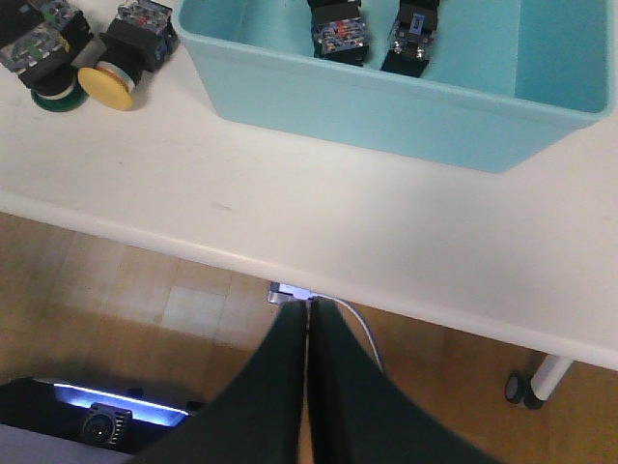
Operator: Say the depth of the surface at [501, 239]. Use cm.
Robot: 33.2 centimetres.
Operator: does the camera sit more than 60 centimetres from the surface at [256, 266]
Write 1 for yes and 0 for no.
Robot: 0
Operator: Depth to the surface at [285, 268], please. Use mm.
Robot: 316 millimetres.
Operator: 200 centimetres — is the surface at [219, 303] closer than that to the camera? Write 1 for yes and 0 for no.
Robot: 1
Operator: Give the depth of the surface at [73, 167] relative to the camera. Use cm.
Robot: 32.5 centimetres.
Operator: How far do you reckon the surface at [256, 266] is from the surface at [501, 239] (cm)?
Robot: 17.1 centimetres.
